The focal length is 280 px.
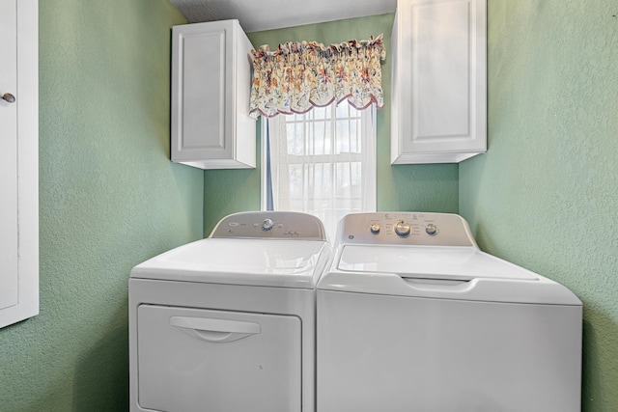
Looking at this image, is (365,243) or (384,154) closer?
(365,243)

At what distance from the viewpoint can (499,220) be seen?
1322 mm

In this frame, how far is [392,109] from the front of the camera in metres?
1.78

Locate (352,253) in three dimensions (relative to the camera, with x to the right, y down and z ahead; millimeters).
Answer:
(198, 213, 1267)

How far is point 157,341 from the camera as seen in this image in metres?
1.04

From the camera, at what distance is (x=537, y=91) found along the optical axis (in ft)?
3.38

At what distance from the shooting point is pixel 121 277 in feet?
4.69

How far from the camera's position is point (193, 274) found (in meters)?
1.02

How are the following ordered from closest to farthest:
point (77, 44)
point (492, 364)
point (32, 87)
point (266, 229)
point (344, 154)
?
point (492, 364) < point (32, 87) < point (77, 44) < point (266, 229) < point (344, 154)

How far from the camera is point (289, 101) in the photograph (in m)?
1.90

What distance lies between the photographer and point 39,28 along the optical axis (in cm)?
105

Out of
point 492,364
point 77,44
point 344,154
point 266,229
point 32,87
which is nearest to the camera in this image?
point 492,364

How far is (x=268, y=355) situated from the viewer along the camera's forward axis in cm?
95

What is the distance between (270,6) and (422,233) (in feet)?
5.53

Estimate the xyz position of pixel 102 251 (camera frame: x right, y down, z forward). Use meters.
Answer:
(-0.97, 0.21, 1.32)

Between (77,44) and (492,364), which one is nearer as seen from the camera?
(492,364)

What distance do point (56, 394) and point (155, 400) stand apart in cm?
44

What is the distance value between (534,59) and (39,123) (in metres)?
1.86

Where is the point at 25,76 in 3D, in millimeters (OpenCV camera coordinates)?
(-988, -451, 980)

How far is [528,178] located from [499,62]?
24.0 inches

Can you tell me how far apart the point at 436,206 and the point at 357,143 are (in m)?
0.69

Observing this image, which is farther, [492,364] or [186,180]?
[186,180]

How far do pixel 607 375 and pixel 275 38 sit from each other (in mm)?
2358
